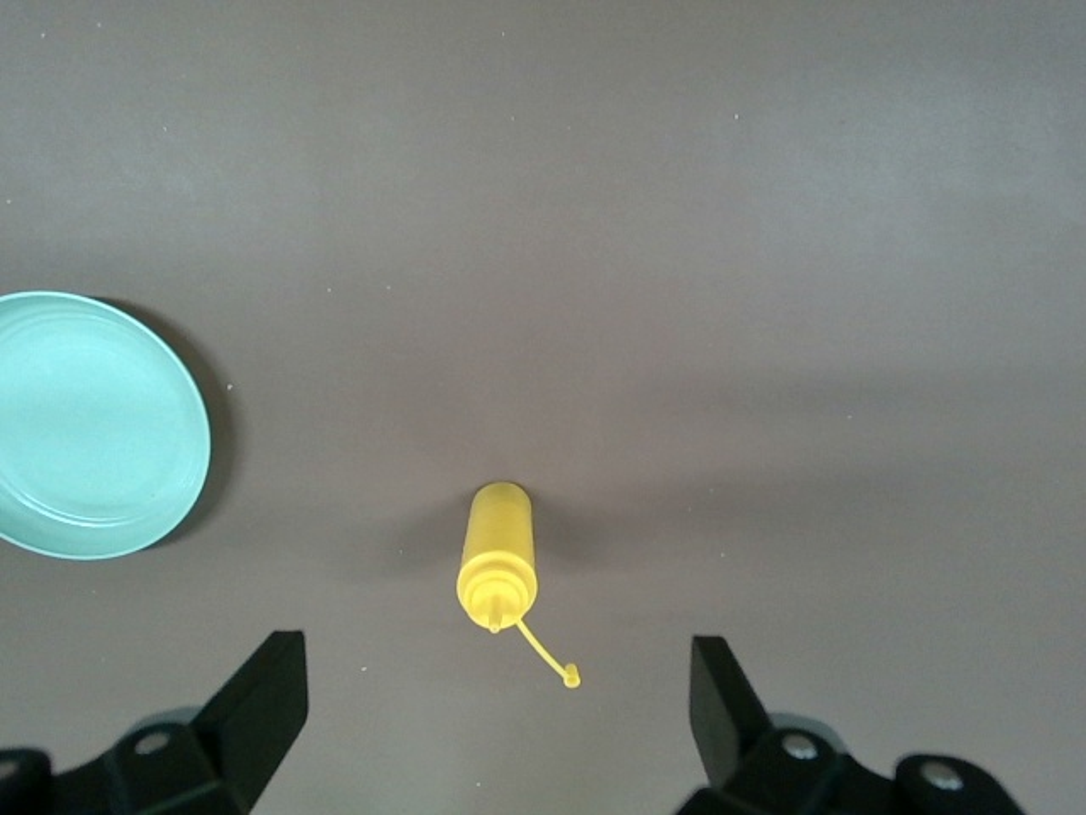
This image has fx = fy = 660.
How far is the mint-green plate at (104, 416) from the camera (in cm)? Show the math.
Real span ~ 19.1 cm
Edge pixels: (105, 304), (105, 557)
Span in pixels = 557 - 304 = 253 px
Depth = focal length * real span / span in pixels = 660 * 19.1 / 253 = 49.8 cm
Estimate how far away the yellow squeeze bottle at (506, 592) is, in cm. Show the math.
Real span ~ 4.6 cm
Edge pixels: (462, 605), (537, 584)
Span in pixels = sqrt((537 - 462)**2 + (605 - 584)**2) = 78 px
Depth = focal length * real span / span in pixels = 660 * 4.6 / 78 = 38.9 cm
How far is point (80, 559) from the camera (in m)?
0.489
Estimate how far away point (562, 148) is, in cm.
46.3
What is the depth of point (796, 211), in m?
0.480
